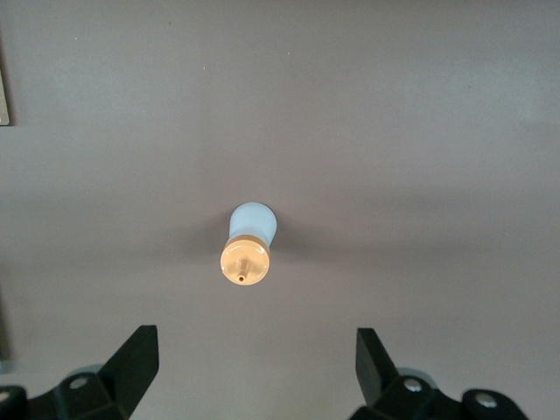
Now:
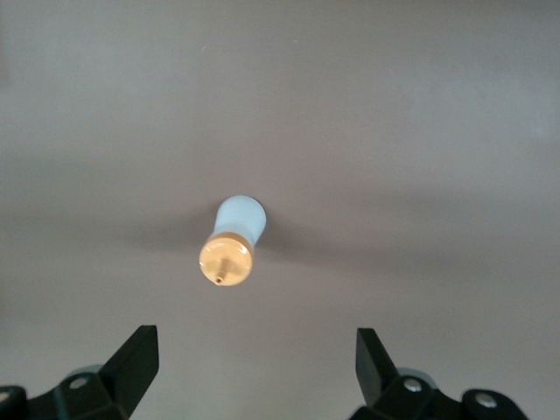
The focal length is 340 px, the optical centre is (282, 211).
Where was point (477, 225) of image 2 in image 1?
[478, 209]
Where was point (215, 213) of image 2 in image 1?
[228, 220]
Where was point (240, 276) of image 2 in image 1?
[259, 275]
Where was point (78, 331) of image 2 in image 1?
[106, 347]
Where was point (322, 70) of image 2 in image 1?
[316, 77]
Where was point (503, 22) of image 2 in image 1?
[481, 17]
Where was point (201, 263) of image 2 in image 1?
[222, 267]
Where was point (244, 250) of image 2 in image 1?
[261, 250]
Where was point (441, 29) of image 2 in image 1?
[424, 29]
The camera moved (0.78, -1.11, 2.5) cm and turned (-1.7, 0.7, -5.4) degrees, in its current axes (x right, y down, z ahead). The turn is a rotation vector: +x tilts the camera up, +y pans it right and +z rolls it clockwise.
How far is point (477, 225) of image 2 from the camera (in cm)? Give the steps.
Same point in image 1: (478, 209)
Lens distortion: small
Corrected for the turn = (478, 209) rotated by (1.7, -0.7, 5.4) degrees = (472, 217)
Shift in y = 217 − 225 = -8 px, too small to triangulate
Estimated depth ≈ 50.1 cm
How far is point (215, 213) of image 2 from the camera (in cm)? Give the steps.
Same point in image 1: (228, 220)
Lens distortion: small
Corrected for the turn = (228, 220) rotated by (1.7, -0.7, 5.4) degrees = (224, 205)
Shift in x = 224 − 215 = 9 px, too small to triangulate
Estimated depth ≈ 49.3 cm
